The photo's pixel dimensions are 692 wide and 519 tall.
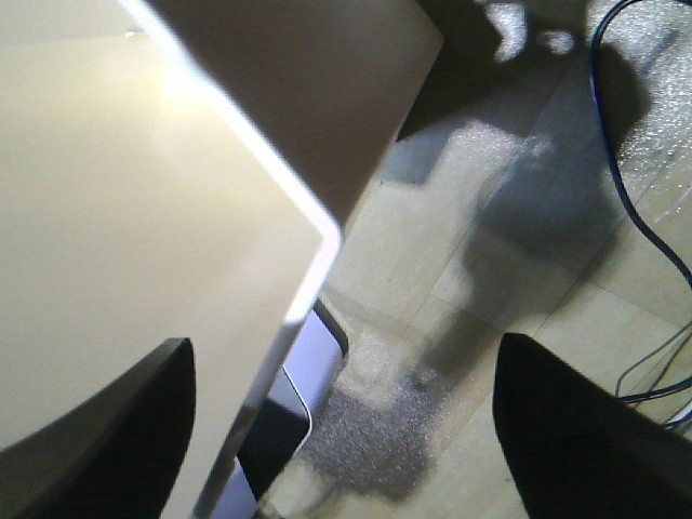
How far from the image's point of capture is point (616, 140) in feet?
1.695

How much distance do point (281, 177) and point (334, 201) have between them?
0.018 m

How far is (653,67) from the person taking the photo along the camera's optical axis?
1.593 feet

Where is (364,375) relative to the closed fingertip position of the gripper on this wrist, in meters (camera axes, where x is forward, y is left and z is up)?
(0.583, -0.023, -0.144)

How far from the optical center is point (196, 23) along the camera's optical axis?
18.1 centimetres

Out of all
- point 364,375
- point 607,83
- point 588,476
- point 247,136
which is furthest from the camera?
point 364,375

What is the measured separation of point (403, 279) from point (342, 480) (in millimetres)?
358

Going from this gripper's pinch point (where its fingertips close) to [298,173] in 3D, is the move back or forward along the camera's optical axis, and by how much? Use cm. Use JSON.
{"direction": "forward", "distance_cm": 2.9}

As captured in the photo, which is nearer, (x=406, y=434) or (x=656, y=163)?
(x=656, y=163)

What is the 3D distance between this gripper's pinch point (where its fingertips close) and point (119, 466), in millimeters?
51

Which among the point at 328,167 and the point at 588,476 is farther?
the point at 328,167

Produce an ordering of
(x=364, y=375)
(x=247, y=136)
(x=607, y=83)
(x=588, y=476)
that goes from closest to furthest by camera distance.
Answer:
(x=588, y=476), (x=247, y=136), (x=607, y=83), (x=364, y=375)

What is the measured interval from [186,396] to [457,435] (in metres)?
0.655

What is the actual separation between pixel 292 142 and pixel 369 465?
0.699m

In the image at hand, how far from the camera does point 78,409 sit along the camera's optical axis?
86 millimetres

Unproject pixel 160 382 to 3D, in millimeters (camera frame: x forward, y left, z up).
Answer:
(97, 34, -25)

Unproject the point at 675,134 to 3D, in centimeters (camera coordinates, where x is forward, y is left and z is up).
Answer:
(50.3, -30.4, 10.1)

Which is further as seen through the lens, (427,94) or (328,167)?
(427,94)

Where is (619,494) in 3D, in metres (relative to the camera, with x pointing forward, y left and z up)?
(0.073, -0.037, -0.034)

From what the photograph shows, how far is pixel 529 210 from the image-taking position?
563 millimetres

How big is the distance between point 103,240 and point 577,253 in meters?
0.463

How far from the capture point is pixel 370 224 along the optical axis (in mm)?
613

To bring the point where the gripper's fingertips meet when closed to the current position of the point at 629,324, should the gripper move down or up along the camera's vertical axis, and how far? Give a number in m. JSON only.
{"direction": "down", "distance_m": 0.058}

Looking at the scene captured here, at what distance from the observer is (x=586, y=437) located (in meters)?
0.083

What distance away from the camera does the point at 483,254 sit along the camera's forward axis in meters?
0.595

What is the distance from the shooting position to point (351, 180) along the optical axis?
0.199 metres

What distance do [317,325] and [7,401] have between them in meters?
0.429
